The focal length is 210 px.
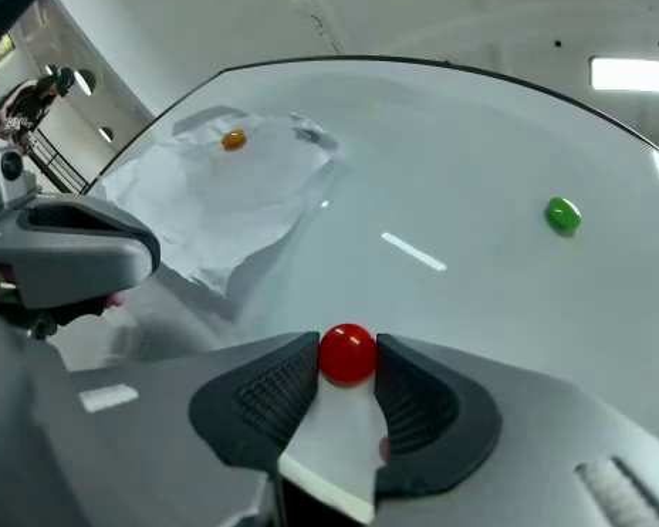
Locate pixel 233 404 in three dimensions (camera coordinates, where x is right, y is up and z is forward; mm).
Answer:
(-26, -38, 52)

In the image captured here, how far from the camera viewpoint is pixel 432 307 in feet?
0.373

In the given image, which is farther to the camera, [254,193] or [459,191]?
[254,193]

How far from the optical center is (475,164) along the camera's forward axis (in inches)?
5.74

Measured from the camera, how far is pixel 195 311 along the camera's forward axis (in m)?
0.140

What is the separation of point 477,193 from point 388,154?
83mm

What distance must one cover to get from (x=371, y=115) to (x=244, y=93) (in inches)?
10.58

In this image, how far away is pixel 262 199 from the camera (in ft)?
0.545

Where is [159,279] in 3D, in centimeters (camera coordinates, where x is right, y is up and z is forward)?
(-14.1, -1.7, 15.7)

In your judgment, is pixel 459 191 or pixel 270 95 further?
pixel 270 95

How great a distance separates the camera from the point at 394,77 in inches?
9.18

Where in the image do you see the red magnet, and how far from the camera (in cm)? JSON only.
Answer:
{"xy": [345, 354], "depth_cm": 10.9}

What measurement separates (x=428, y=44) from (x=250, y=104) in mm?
2282

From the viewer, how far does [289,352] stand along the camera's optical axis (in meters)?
0.087

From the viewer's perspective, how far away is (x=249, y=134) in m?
0.221

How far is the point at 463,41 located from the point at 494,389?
8.194ft

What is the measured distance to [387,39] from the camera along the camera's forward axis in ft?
4.468
